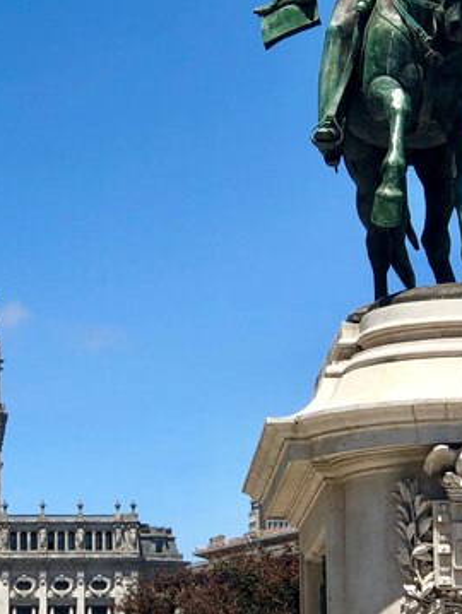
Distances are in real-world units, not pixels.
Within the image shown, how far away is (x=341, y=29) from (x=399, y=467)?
3755 mm

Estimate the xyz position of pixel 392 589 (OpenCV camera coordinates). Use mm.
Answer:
(1128, 1969, 14479)

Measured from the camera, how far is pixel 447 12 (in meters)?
15.9

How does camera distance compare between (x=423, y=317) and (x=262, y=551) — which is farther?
(x=262, y=551)

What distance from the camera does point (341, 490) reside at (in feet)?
49.3

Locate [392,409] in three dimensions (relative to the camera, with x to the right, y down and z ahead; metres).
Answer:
(1.12, 0.71, 14.37)

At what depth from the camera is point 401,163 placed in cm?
1560

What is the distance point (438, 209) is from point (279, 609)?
4394 centimetres

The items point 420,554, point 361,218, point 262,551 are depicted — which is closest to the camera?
point 420,554

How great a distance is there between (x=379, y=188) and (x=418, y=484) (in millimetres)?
2550

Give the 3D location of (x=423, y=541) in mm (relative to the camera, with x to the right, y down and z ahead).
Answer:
(1339, 1630, 14435)

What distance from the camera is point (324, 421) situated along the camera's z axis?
14.6 metres

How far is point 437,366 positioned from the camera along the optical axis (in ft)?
48.4

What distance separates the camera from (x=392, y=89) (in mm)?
15916

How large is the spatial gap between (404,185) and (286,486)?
8.17 ft

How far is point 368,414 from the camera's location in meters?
14.4

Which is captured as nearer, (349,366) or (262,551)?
(349,366)

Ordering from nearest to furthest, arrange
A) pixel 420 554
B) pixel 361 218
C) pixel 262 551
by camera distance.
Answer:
1. pixel 420 554
2. pixel 361 218
3. pixel 262 551

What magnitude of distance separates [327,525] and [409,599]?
36.6 inches

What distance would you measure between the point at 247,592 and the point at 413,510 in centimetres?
5188

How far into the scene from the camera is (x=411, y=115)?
53.1 feet

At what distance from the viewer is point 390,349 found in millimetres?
14993
